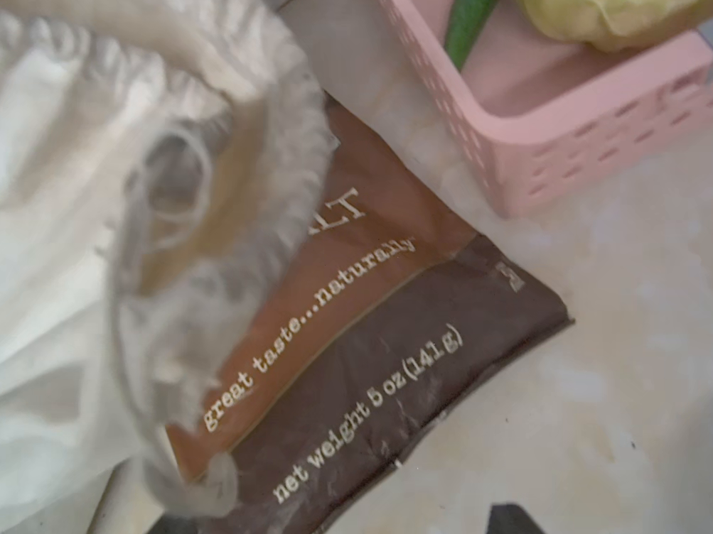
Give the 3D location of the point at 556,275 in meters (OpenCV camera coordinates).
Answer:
(0.083, 0.003, 0.201)

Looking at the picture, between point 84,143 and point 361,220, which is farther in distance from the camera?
point 361,220

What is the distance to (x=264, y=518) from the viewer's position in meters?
0.18

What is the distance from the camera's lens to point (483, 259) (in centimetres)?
19.4

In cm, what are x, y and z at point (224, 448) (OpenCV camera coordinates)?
(-5.1, 6.5, 18.5)

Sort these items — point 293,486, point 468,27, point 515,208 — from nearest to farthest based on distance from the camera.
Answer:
point 293,486 → point 515,208 → point 468,27

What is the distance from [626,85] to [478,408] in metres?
0.12

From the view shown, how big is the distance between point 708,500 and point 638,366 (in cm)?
4.3

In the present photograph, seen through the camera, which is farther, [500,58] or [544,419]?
[500,58]

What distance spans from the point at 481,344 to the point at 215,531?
0.387 ft

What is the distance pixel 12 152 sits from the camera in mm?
82

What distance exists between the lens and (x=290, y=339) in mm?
190

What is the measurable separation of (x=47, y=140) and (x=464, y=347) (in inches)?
5.61

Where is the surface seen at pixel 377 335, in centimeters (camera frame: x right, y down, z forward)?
(0.8, 2.4, 18.3)

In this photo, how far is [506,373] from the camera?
0.646 ft

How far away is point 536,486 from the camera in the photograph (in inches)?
7.21

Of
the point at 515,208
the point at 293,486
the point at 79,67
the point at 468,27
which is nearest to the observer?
the point at 79,67

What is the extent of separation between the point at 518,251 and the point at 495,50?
9.4cm

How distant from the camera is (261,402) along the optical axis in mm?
187

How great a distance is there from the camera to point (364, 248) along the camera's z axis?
19.6 cm

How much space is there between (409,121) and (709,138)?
0.416ft

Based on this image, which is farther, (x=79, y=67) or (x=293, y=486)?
(x=293, y=486)

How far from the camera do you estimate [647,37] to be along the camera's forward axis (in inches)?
7.36
